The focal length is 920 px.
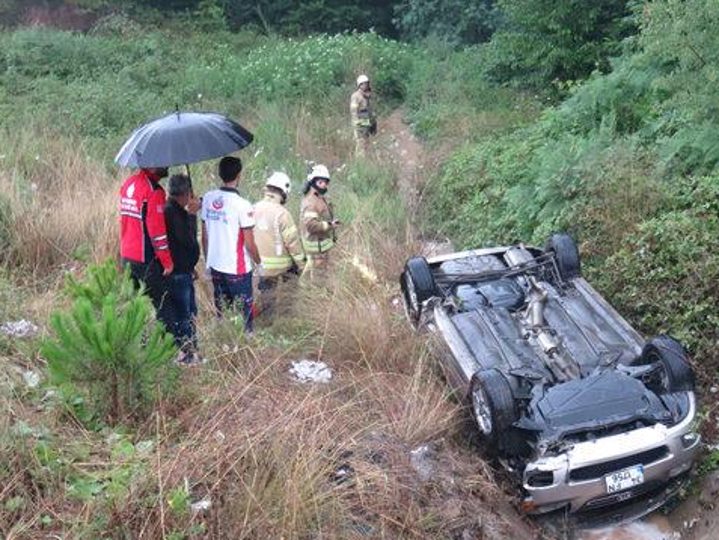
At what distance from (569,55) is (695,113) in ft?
21.8

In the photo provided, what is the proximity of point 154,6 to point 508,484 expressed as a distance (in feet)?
83.3

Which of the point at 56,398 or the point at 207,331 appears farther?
the point at 207,331

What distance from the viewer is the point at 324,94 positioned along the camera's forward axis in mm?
18430

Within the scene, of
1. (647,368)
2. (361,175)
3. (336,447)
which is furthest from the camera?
(361,175)

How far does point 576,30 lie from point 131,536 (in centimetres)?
1294

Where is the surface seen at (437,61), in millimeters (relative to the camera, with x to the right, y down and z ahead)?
(1793, -4757, 21011)

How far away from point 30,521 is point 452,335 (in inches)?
127

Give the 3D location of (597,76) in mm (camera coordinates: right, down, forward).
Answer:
(3188, -2592, 12227)

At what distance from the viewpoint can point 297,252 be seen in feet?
26.6

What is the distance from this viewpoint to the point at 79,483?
15.4ft

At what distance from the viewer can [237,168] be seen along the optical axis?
7.18 m

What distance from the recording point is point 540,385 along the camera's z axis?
5.92 metres

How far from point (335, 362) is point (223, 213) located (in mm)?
1473

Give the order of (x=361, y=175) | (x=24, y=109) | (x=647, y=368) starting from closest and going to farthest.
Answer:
(x=647, y=368), (x=361, y=175), (x=24, y=109)

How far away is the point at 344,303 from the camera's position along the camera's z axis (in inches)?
289

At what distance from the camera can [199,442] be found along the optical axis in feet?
16.3

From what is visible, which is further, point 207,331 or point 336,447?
point 207,331

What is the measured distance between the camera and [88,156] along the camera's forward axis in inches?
478

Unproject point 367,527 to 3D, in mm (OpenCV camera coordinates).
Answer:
(39, 1335, 4732)

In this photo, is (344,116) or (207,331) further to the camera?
(344,116)

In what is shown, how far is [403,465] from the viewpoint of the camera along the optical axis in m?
5.30

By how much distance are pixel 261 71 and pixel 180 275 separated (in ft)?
43.6
